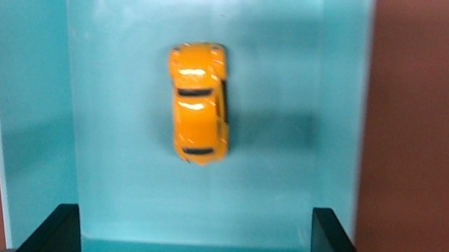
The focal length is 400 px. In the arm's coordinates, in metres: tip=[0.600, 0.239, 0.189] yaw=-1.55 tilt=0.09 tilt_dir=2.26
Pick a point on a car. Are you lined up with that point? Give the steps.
Car: at (199, 103)
Going straight down, the gripper lands at: (222, 128)
Offset right in the picture ≈ -0.018 m
Offset up in the picture ≈ 0.023 m
Picture right, in the arm's axes = (cos(yaw), sin(yaw)) = (cos(-1.55), sin(-1.55)) = (0.021, -1.000)
Picture up, in the arm's axes = (-sin(yaw), cos(yaw)) = (1.000, 0.021)
Move = offset right × picture right + offset up × picture up = -0.018 × (0.021, -1.000) + 0.023 × (1.000, 0.021) = (0.023, 0.018) m
Goal = tip + move = (0.600, 0.239) + (0.023, 0.018) = (0.623, 0.257) m
Distance to move = √(0.023² + 0.018²) = 0.029 m
Lined up (within 0.02 m)? 0.029 ≥ 0.02, so no
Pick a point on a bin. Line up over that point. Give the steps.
Bin: at (25, 86)
Going straight down, the gripper lands at: (222, 128)
Offset right in the picture ≈ -0.146 m
Offset up in the picture ≈ 0.042 m
Picture right, in the arm's axes = (cos(yaw), sin(yaw)) = (cos(-1.55), sin(-1.55)) = (0.021, -1.000)
Picture up, in the arm's axes = (-sin(yaw), cos(yaw)) = (1.000, 0.021)
Move = offset right × picture right + offset up × picture up = -0.146 × (0.021, -1.000) + 0.042 × (1.000, 0.021) = (0.039, 0.147) m
Goal = tip + move = (0.600, 0.239) + (0.039, 0.147) = (0.639, 0.386) m
Distance to move = √(0.039² + 0.147²) = 0.152 m
Lined up before moving (within 0.02 m)? 0.152 ≥ 0.02, so no
